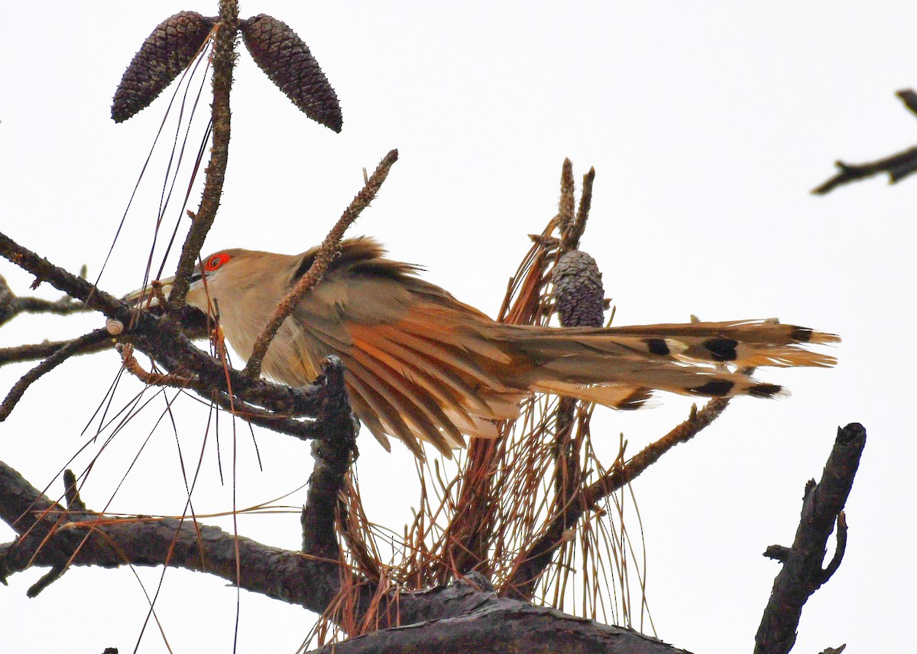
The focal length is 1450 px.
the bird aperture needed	11.3 cm.
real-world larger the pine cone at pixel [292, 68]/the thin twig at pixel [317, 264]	The thin twig.
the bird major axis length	54.6 cm.
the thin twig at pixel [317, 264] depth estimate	82.4 cm.
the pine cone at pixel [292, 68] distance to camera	81.1 cm.
